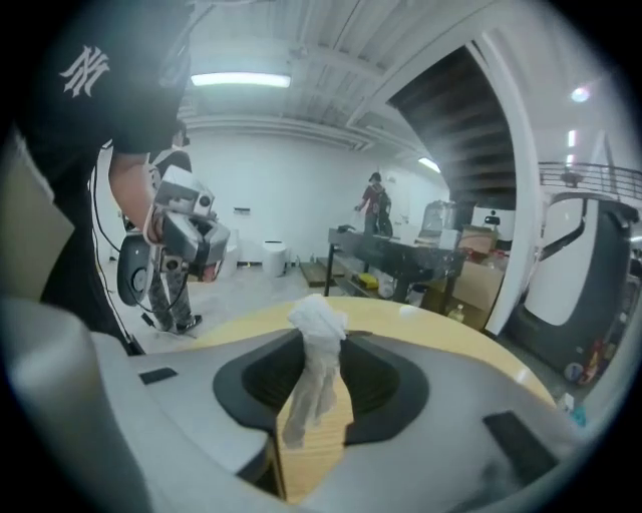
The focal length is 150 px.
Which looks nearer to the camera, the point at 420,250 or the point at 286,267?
the point at 420,250

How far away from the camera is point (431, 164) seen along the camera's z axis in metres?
2.82

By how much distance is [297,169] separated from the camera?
2.62 metres

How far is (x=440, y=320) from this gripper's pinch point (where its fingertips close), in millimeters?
361

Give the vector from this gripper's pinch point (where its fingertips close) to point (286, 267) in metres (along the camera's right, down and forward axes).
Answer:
(-0.712, 0.236, 2.869)

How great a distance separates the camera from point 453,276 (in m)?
0.66

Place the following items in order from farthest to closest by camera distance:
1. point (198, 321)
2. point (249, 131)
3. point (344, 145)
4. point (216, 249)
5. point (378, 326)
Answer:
point (344, 145) > point (249, 131) > point (198, 321) > point (378, 326) > point (216, 249)

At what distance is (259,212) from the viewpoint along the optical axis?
2.60 m

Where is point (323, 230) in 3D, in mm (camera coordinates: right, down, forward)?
(25, -439, 3029)

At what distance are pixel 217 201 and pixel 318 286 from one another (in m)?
2.31

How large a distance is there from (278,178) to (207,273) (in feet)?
9.32

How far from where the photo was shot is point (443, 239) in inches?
50.67

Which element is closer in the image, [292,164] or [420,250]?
[420,250]

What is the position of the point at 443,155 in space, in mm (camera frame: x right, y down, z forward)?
(1842, -1470, 1683)

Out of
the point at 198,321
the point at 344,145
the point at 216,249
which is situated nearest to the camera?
the point at 216,249

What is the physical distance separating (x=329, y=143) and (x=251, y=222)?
218.9 cm

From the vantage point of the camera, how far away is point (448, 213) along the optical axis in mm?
1561

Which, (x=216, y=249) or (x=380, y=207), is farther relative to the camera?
(x=380, y=207)

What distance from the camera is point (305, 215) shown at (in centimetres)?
286.0

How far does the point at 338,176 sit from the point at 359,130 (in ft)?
3.16

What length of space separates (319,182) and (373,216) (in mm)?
1228

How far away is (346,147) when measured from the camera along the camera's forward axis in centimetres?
274.5

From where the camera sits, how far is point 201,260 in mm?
126

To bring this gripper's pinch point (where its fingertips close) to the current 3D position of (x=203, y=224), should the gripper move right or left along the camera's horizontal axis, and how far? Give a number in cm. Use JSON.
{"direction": "left", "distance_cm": 16.8}

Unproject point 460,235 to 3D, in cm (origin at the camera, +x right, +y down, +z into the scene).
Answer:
(134.6, -16.2, 116.0)

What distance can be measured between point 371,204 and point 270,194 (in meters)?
1.85

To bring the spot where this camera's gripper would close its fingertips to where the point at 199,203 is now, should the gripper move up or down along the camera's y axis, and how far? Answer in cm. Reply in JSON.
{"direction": "up", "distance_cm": 12.5}
